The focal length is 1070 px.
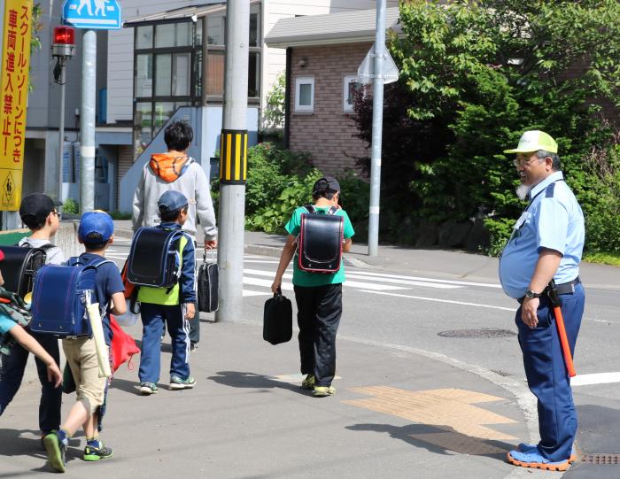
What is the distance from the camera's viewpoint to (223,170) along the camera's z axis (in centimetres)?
1063

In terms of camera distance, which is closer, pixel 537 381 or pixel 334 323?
pixel 537 381

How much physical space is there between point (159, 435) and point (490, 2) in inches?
678

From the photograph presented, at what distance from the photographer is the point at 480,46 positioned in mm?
21422

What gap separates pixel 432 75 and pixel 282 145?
8.98 m

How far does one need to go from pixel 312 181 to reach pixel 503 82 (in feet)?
21.8

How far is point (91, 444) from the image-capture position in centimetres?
580

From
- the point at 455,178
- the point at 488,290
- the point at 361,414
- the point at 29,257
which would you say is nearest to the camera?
the point at 29,257

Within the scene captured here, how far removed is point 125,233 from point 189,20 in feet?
25.5

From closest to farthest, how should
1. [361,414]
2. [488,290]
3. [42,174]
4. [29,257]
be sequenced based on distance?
[29,257], [361,414], [488,290], [42,174]

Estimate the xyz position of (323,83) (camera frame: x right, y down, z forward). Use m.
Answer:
(0.36, -4.11, 28.20)

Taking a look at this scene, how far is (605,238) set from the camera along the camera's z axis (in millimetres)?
20188

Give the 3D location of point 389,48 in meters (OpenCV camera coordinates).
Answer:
(1.66, -4.00, 22.36)

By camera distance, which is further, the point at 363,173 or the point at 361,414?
the point at 363,173

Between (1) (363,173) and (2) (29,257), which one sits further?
(1) (363,173)

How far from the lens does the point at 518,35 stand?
21.9 m

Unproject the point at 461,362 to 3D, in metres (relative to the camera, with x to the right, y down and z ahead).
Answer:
(1.34, 1.08, 9.41)

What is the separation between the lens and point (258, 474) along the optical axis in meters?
5.67

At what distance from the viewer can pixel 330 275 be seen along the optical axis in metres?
7.75

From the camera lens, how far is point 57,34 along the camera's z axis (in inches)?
471

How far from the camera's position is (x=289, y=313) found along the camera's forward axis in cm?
815

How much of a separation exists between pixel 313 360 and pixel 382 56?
12993 mm

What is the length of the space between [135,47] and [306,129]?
24.7 ft
